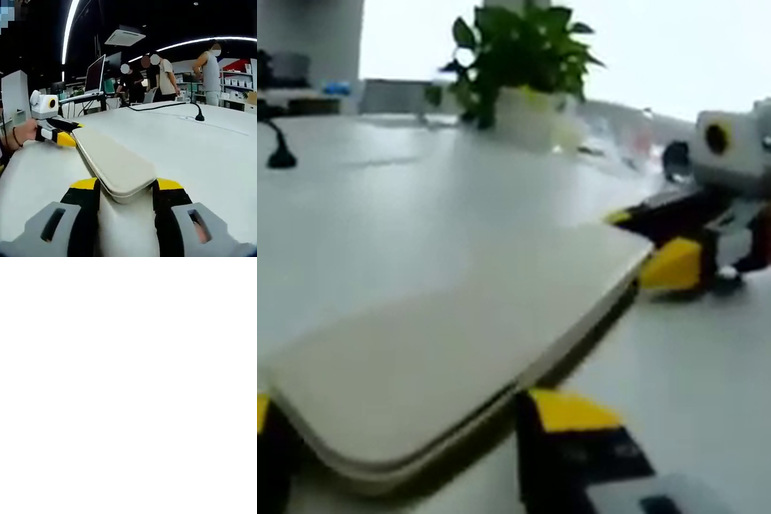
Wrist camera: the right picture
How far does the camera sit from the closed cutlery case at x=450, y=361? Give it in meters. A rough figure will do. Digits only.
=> 0.12
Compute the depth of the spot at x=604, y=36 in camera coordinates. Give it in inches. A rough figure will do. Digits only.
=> 90
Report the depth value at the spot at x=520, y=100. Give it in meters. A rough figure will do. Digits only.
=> 0.85
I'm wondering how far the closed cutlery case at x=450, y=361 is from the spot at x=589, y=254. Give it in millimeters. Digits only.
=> 128
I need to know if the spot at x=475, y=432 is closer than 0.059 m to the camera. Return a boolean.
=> false
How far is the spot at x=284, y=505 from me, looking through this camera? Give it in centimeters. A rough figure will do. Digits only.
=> 7
